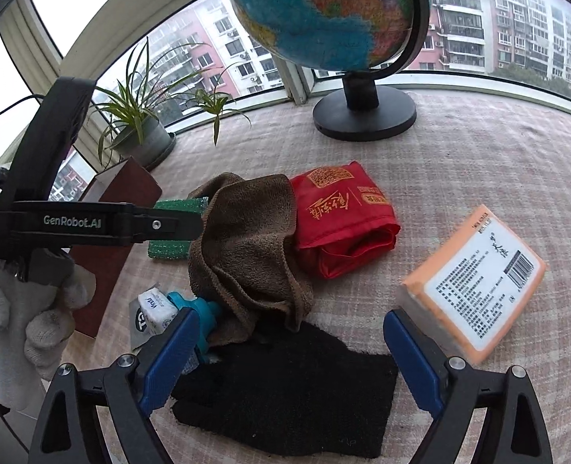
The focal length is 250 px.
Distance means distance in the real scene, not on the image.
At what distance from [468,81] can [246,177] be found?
1.543ft

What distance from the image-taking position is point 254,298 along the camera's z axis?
0.20 m

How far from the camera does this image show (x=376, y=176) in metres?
0.27

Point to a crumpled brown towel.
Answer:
(250, 252)

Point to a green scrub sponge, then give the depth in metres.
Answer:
[169, 249], 0.312 metres

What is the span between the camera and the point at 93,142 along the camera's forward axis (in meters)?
0.62

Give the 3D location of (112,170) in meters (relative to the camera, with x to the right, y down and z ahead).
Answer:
(-0.381, -0.139, 0.435)

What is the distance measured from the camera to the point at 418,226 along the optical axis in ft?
0.70

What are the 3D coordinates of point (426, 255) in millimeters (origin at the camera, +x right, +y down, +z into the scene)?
(127, 20, 195)

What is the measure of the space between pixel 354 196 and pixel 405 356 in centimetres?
15.2

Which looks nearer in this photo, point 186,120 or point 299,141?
point 299,141

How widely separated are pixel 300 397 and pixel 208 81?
25.30 inches

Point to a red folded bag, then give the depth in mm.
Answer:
[341, 224], 200 mm

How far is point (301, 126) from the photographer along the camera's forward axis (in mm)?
387

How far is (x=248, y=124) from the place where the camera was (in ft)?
1.52

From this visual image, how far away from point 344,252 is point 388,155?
158 mm

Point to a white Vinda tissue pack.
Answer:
(156,310)

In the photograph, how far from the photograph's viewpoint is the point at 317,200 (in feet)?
0.73

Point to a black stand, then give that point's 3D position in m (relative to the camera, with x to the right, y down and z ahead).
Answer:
(365, 113), at (0.118, -0.177, 0.323)

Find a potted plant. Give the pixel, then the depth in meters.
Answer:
(146, 133), 0.467 meters

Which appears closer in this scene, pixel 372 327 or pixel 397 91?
pixel 372 327

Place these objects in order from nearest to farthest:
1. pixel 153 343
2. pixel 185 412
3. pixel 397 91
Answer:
pixel 153 343, pixel 185 412, pixel 397 91

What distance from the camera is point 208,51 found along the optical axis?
0.44 m
